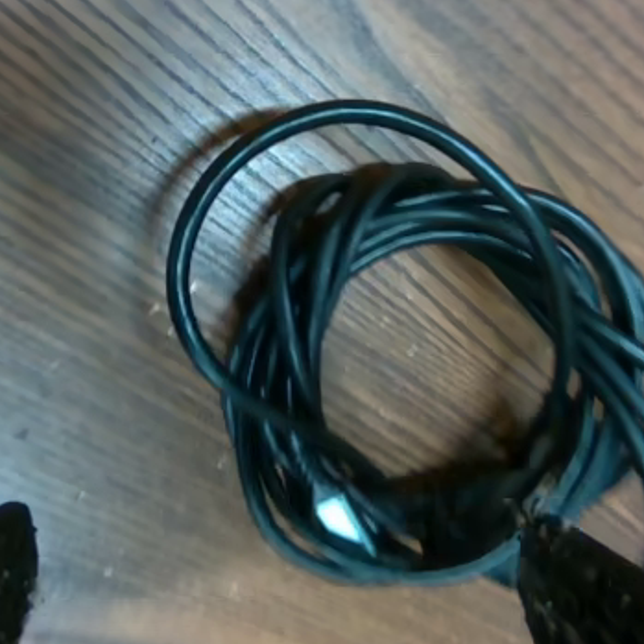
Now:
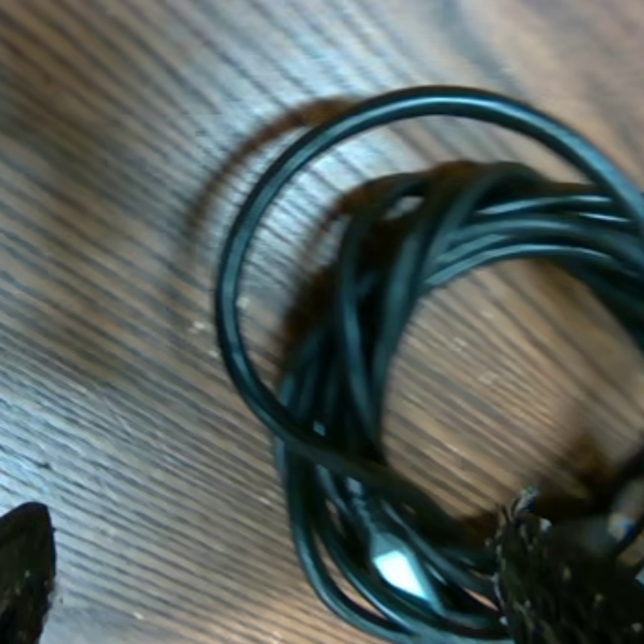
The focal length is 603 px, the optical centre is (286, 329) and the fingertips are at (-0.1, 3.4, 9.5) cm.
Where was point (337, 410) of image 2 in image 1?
[279, 379]
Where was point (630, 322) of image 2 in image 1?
[523, 296]
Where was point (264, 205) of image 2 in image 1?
[209, 202]
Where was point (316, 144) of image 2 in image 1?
[253, 149]
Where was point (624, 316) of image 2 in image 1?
[518, 291]
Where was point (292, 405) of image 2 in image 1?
[240, 375]
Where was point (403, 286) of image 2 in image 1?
[328, 269]
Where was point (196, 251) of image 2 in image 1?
[153, 243]
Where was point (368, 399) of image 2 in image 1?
[303, 366]
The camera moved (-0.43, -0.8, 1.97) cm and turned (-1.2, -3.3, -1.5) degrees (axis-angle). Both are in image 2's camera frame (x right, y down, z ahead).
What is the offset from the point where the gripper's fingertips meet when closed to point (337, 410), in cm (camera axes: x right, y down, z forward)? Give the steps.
In image 1: (279, 379)
Lens distortion: small
Without the rotation = (279, 379) rotated by (1.2, 3.3, 1.5) degrees = (313, 367)
Shift in y = 367 - 410 = -43 px
Pixels from centre = 367 - 329 = 38 px
Depth = (focal length × move down - pixels from centre × move ahead) / shift = (603 × (-0.8) - 38 × 1.97) / (-43) = (-482.4 - 74.86) / (-43) = -557.26 / (-43) = 13.0 cm
Right of the camera = (x - centre x) × depth / focal length = (337 - 286) × 13.0 / 603 = 1.1 cm
Down from the camera = (y - centre y) × depth / focal length = (410 - 329) × 13.0 / 603 = 1.7 cm
Offset = (right, down, depth) - fingertips = (1.1, 1.7, 13.0) - (-0.1, 3.4, 9.5) = (1.2, -1.7, 3.5) cm
Between the fingers? no
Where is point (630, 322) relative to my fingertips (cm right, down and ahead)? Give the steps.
In image 1: (523, 296)
Lens distortion: small
Without the rotation = (523, 296) rotated by (1.2, 3.3, 1.5) degrees = (565, 289)
Shift in x = 565 - 630 = -65 px
Pixels from centre = 565 - 286 = 279 px
Depth = (focal length × move right - pixels from centre × move ahead) / shift = (603 × (-0.43) - 279 × 1.97) / (-65) = (-259.29 - 549.63) / (-65) = -808.92 / (-65) = 12.4 cm
Right of the camera = (x - centre x) × depth / focal length = (630 - 286) × 12.4 / 603 = 7.1 cm
Down from the camera = (y - centre y) × depth / focal length = (322 - 329) × 12.4 / 603 = -0.1 cm
Offset = (right, down, depth) - fingertips = (7.1, -0.1, 12.4) - (-0.1, 3.4, 9.5) = (7.2, -3.5, 2.9) cm
Between the fingers? no
